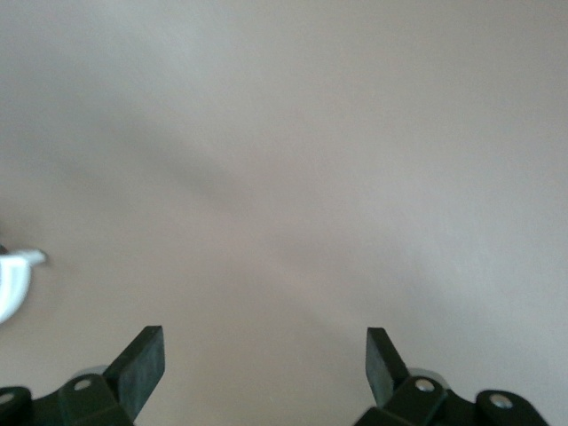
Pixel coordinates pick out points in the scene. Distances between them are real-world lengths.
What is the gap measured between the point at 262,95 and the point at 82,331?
313 millimetres

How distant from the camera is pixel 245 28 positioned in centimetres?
31.5

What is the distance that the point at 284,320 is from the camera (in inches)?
14.49

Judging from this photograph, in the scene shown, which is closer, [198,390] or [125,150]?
[125,150]

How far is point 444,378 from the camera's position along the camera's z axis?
0.383 metres

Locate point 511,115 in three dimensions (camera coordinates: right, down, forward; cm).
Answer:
(21.9, -9.9, 33.3)

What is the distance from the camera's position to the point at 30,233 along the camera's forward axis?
1.140ft

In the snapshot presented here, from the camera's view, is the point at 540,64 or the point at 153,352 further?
the point at 540,64

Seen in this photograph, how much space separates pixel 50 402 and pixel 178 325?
275 mm

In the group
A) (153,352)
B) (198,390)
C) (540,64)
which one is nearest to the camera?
(153,352)

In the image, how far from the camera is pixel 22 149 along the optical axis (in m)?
0.333

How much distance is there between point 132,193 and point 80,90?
4.18 inches

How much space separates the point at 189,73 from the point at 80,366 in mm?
334

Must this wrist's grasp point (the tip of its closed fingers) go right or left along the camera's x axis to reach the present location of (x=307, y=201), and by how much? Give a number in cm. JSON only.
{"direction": "right", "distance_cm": 3.1}

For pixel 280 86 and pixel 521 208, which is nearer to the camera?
pixel 280 86

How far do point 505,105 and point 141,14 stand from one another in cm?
35.4

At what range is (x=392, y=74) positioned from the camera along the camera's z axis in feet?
1.064

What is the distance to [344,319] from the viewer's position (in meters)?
0.369

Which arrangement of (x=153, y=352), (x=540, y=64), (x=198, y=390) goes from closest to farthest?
(x=153, y=352) → (x=540, y=64) → (x=198, y=390)

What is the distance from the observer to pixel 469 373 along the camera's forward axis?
0.383 meters

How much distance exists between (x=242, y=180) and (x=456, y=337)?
11.30 inches

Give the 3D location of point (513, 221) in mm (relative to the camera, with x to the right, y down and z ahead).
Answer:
(234, 5, 352)

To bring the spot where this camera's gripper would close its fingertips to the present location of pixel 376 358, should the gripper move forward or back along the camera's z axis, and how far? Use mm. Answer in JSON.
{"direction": "back", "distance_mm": 30}

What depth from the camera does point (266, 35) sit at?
0.317m

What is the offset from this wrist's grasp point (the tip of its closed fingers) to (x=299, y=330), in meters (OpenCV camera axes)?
(0.024, 0.060, 0.206)

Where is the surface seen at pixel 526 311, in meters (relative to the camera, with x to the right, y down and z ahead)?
(0.261, 0.102, 0.370)

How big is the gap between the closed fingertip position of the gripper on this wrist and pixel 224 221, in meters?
0.200
